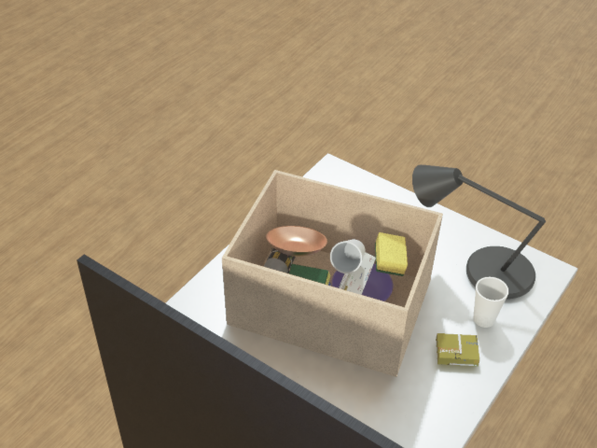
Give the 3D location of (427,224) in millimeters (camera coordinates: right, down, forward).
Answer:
(289, 1, 1871)

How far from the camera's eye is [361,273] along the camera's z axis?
1.837 metres

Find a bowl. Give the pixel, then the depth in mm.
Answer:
(296,240), 1927 mm

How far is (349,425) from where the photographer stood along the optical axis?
4.450 feet

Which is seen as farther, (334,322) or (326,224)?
(326,224)

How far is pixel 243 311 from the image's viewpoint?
183.5 cm

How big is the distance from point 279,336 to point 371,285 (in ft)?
0.883

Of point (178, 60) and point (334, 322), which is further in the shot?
point (178, 60)

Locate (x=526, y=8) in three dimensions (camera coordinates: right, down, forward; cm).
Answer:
(126.2, -119.0, 462.7)

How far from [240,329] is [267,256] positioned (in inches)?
9.14

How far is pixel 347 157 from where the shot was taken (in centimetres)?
369.3

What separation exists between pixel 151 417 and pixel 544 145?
8.281ft

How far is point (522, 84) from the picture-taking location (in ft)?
13.486

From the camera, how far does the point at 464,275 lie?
200.9 centimetres

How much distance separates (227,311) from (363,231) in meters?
0.371

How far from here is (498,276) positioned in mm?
1984

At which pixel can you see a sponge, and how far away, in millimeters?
(391, 254), 1836 millimeters

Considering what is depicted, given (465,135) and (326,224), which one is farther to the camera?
(465,135)

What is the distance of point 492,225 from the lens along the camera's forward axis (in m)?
3.400
